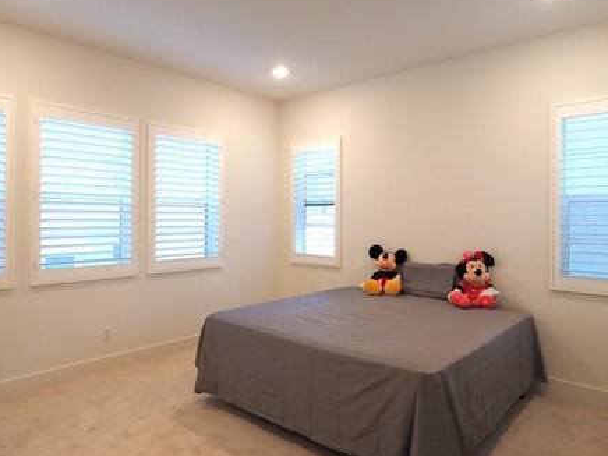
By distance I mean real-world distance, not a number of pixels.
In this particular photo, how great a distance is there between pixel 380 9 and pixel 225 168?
2323mm

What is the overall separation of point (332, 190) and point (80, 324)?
273 centimetres

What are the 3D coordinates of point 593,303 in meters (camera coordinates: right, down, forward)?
(2.06, 0.54, 3.04)

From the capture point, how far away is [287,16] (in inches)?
122

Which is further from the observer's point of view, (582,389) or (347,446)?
(582,389)

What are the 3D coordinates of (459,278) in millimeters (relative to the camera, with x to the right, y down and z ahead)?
(1300, 425, 3592)

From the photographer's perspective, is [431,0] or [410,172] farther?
[410,172]

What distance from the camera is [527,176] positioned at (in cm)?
336

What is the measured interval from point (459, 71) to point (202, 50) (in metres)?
2.17

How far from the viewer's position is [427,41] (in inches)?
137

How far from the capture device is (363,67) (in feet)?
13.4

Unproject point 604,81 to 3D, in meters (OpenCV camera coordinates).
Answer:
(2.08, -1.01, 3.06)

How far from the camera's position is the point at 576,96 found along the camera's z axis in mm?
3167

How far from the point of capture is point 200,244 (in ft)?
14.6

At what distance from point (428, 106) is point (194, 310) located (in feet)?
9.81

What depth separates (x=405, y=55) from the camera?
12.4 ft

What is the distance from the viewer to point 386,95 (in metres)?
4.27

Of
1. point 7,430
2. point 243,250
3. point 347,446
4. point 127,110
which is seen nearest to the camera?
point 347,446

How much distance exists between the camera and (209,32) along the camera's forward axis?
3.38 meters

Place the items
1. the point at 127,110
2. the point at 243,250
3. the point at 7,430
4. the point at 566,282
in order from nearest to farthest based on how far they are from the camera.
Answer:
the point at 7,430 < the point at 566,282 < the point at 127,110 < the point at 243,250

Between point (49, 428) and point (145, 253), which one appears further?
point (145, 253)

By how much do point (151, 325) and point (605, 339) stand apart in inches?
146

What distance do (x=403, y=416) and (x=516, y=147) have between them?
7.98 feet
